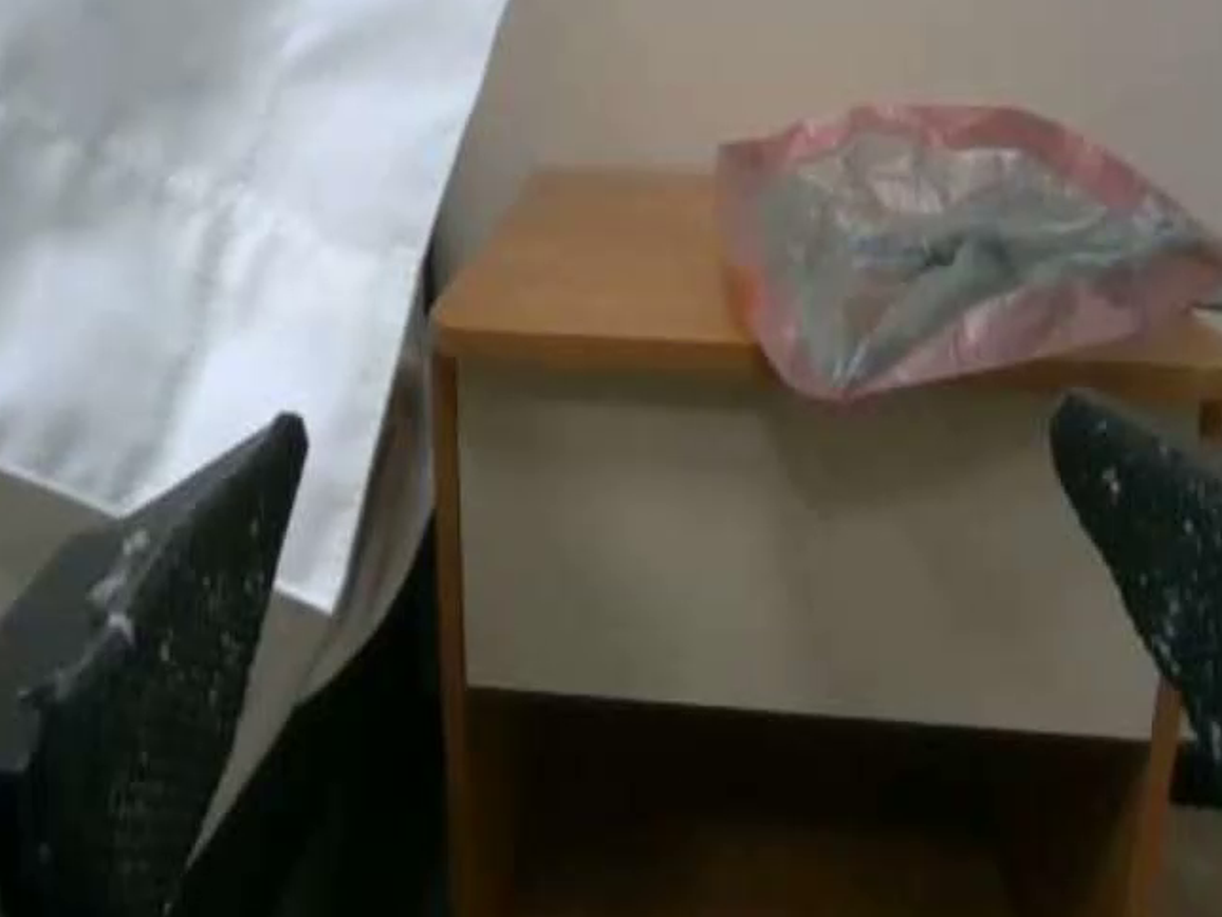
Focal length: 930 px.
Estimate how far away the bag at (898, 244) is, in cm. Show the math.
Real size ≈ 23.5 cm
Edges: (737, 275), (1168, 194)
Size in pixels = √((1168 − 737)² + (275 − 194)²) = 439 px
Distance from the camera = focal length × real size / size in pixels = 930 × 23.5 / 439 = 49.8 cm
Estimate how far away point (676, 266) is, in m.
0.542
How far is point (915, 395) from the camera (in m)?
0.467
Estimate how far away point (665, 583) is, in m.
0.505
